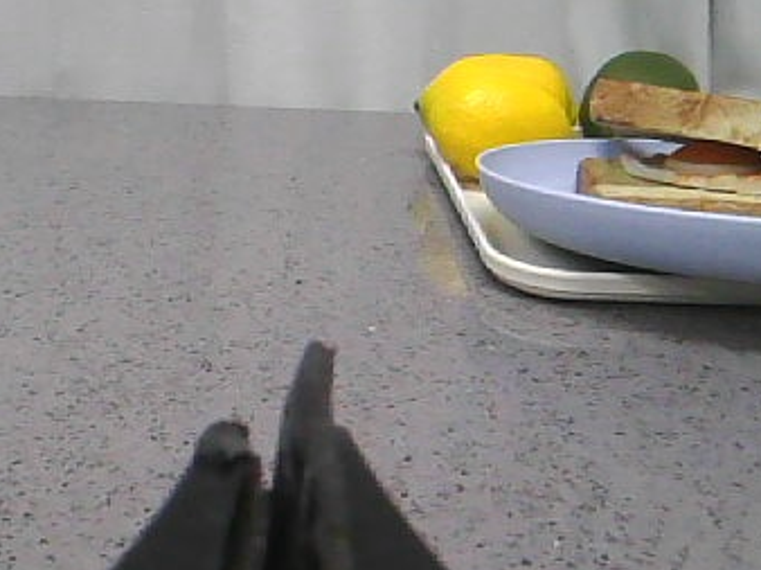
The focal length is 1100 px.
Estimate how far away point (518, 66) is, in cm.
62.8
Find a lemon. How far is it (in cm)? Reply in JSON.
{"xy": [494, 109], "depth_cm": 58.6}
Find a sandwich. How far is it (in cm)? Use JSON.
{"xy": [748, 192], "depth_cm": 46.4}
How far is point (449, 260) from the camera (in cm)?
49.3
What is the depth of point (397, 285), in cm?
46.3
